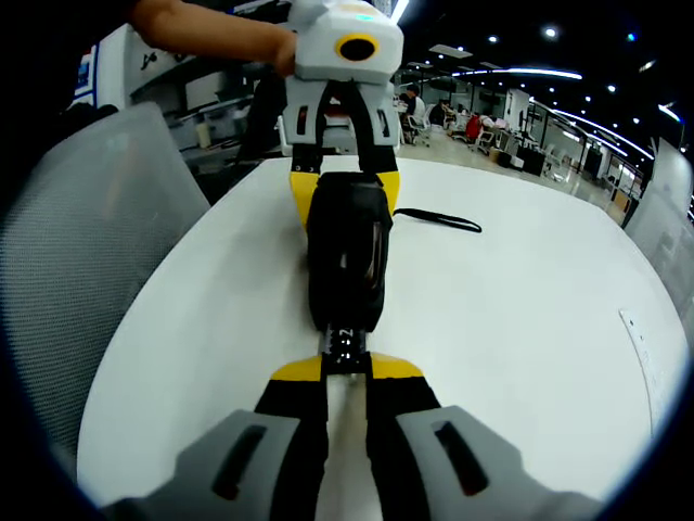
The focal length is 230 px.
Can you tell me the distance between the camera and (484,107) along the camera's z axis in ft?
12.730

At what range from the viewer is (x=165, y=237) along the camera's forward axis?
221mm

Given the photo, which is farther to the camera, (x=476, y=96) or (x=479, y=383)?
(x=476, y=96)

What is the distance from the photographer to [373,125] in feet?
0.507

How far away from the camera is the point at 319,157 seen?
0.502 ft

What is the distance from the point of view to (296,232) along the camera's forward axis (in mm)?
236

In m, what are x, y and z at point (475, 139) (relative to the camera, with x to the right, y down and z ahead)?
(2.509, -2.437, 3.643)

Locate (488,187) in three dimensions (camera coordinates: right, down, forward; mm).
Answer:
(273, -146, 379)

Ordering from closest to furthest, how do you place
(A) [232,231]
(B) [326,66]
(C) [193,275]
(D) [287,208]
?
1. (B) [326,66]
2. (C) [193,275]
3. (A) [232,231]
4. (D) [287,208]

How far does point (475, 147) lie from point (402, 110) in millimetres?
1695

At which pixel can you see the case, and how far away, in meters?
[347, 249], 0.120 meters

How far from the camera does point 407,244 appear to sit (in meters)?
0.222

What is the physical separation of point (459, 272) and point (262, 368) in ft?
0.580

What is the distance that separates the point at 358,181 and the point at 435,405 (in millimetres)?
120

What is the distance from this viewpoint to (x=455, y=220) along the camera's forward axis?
9.99 inches

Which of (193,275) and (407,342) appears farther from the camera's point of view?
(193,275)

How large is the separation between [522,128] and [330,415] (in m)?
5.145

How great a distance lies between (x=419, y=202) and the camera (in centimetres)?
29.9
